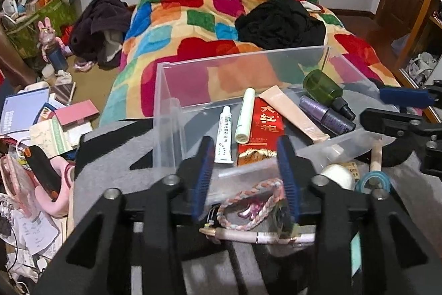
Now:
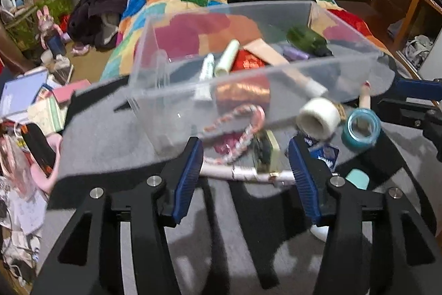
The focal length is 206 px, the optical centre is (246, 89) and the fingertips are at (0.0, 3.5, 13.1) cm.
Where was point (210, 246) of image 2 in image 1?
out of view
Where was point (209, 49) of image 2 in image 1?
[223, 94]
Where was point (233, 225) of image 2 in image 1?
[257, 281]
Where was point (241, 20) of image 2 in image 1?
[255, 63]
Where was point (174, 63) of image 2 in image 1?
[188, 111]
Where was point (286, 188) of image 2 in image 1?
[304, 248]
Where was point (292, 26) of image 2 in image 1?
[308, 73]
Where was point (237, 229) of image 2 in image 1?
[260, 284]
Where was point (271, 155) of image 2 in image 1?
[293, 226]
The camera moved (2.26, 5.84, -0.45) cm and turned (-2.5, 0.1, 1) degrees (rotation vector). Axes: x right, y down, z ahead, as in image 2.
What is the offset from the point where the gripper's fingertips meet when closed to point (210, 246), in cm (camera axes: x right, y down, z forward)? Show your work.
Same point in image 1: out of view, so can't triangulate
Depth by eye ≈ 11.9 cm
Right of the camera ≈ -2.7 cm
Down from the camera ≈ 11.7 cm
From the fingertips = (right, down, depth) − fingertips = (-2.7, 11.7, 11.9) − (0.0, 3.5, 13.1) = (-2.7, 8.2, -1.2) cm
Between the fingers? no
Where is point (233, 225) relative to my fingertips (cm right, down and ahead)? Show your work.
Same point in image 1: (257, 281)
Lens distortion: too large to triangulate
Depth by eye ≈ 13.3 cm
Right of the camera ≈ -1.0 cm
Down from the camera ≈ 10.4 cm
From the fingertips = (right, down, depth) − fingertips = (-1.0, 10.4, 13.3) − (0.0, 3.5, 13.1) = (-1.0, 6.9, 0.2) cm
Between the fingers? no
